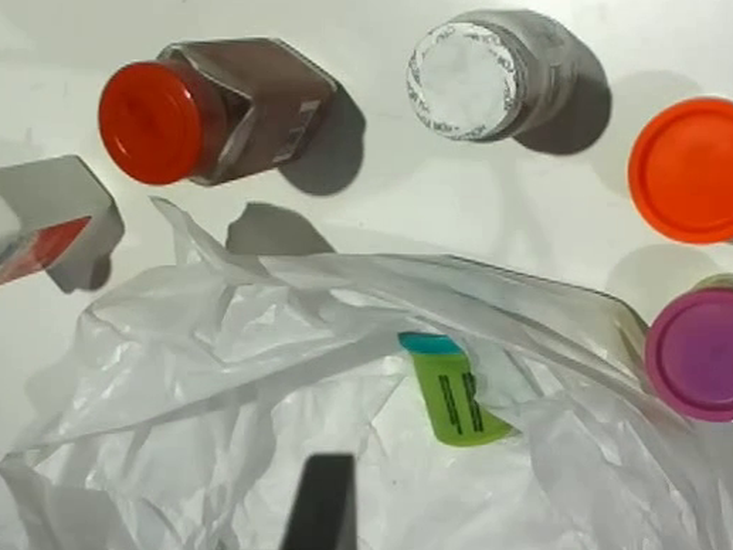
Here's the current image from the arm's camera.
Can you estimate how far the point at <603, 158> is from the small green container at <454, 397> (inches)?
4.6
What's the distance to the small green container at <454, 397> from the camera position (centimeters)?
43.5
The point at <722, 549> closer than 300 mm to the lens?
No
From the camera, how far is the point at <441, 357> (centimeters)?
42.9
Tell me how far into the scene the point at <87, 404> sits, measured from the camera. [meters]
0.455
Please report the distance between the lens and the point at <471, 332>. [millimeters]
393
